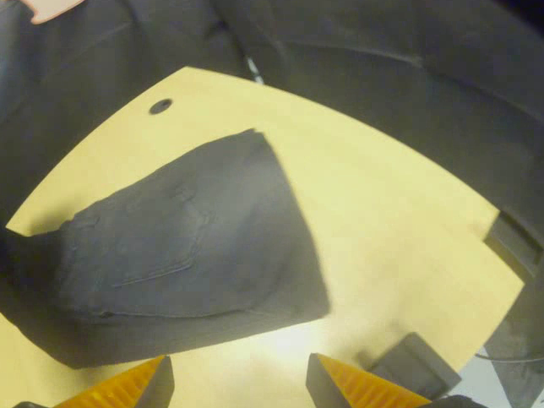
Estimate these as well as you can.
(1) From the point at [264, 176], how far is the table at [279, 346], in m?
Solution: 0.205 m.
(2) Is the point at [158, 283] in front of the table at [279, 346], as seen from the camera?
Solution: No.
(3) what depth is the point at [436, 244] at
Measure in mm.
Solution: 245 mm.
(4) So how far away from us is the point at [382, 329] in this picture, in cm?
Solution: 20.5 cm.
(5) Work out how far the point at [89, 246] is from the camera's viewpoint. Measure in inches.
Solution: 11.5 in.
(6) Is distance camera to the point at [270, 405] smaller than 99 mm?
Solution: No.
